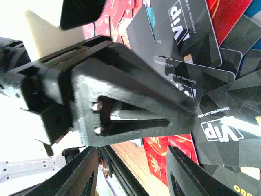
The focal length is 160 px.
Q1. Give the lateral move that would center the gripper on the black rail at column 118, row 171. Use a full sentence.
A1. Measured sideways from the fingers, the position of the black rail at column 118, row 171 is 3.5 cm to the left.

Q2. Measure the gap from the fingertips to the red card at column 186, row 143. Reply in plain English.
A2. Straight-line range from the fingertips to the red card at column 186, row 143: 7.7 cm.

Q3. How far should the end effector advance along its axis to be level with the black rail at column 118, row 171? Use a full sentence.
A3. Along the tool axis, the black rail at column 118, row 171 sits beyond the tool tip by 23.1 cm.

